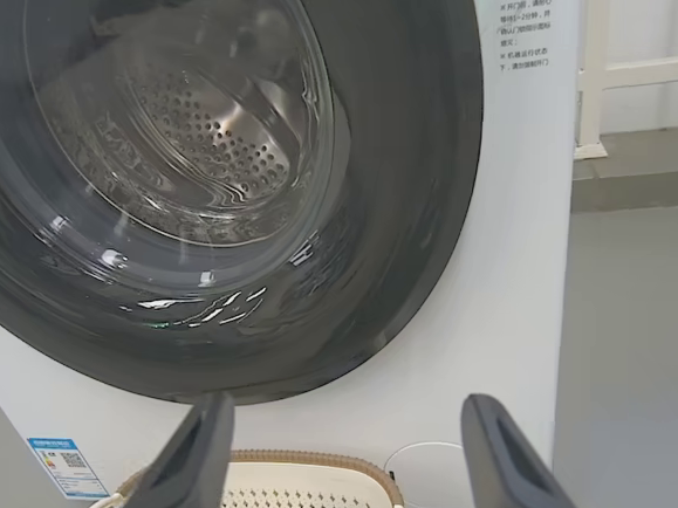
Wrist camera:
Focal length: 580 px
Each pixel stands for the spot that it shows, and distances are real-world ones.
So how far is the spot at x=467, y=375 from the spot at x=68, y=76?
About 396 mm, straight-line.

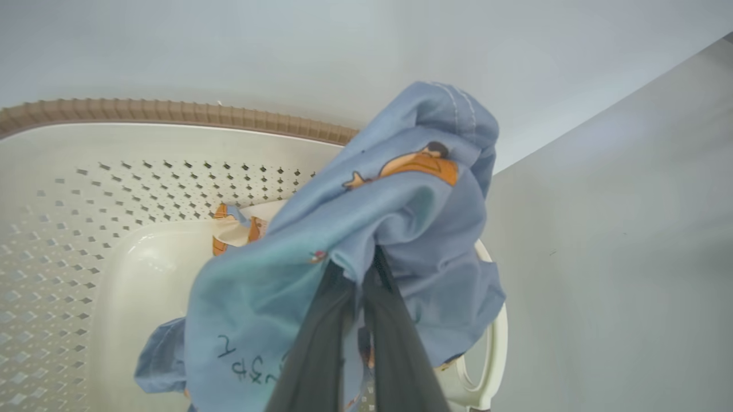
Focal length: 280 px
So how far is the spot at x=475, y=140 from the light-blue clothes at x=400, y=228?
About 45 mm, straight-line.

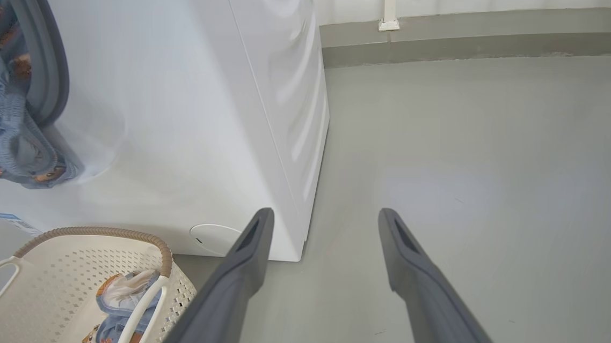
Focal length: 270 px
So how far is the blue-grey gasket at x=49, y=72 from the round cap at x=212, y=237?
About 267 mm, straight-line.

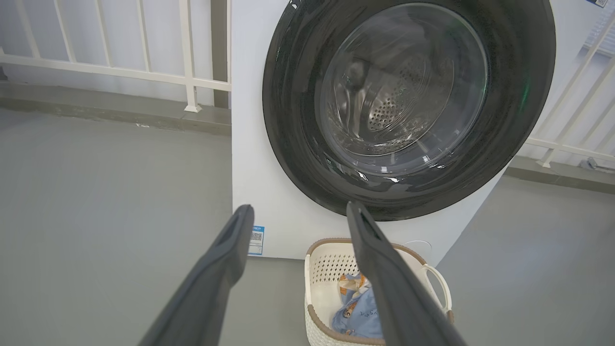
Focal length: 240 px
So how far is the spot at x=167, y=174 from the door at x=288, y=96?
About 705 mm, straight-line.

